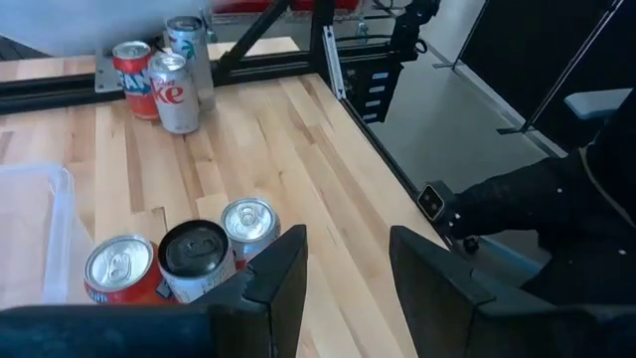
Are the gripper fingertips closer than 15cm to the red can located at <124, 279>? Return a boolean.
false
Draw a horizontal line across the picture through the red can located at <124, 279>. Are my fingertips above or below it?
above
